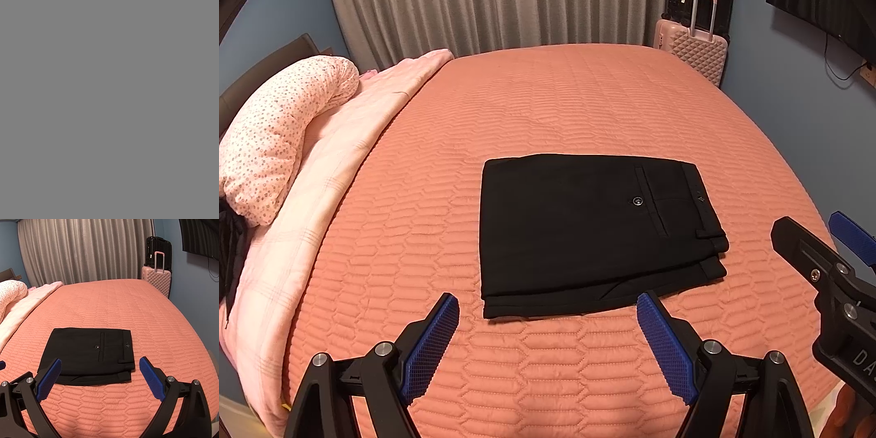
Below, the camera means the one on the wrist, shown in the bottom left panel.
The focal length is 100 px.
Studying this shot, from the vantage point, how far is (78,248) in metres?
1.083

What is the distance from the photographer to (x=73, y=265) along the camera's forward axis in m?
1.298

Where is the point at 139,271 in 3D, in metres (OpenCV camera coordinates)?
(0.449, -0.823, 1.326)

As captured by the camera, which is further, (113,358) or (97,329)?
(97,329)

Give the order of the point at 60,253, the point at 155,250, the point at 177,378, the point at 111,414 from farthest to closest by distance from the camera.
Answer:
1. the point at 60,253
2. the point at 155,250
3. the point at 177,378
4. the point at 111,414

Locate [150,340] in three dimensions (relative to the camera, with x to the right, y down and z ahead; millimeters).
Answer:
(160, 46, 381)

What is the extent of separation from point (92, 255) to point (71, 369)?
1.452m

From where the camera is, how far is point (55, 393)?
229 mm

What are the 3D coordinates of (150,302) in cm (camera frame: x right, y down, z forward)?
(27.0, -16.9, 62.6)

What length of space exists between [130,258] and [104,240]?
17.91 inches

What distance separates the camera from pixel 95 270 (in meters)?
1.330

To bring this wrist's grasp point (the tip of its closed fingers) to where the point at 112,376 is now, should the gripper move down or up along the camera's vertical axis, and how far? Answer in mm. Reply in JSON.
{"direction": "down", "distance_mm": 100}

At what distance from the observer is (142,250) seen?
1104 millimetres

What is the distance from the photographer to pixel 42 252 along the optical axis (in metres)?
1.071

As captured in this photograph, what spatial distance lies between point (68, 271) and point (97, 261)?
1.610 ft

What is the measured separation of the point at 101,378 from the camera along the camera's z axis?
0.891 ft

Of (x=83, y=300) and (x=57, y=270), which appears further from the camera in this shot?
(x=57, y=270)

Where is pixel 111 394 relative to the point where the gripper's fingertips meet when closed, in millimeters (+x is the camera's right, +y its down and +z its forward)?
(20, 137, 108)

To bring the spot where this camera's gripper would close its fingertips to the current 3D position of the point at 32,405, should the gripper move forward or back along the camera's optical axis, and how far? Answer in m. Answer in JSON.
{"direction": "back", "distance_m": 0.091}

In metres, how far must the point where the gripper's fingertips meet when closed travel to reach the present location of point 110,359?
0.204

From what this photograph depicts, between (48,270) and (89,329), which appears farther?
(48,270)

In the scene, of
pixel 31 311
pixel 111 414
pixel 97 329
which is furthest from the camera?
pixel 31 311

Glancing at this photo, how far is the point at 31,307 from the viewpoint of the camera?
638 mm

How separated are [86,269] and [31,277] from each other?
3.694 ft

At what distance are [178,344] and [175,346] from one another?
0.020 meters

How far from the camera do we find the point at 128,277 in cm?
141.2

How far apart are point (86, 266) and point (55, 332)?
1269 mm
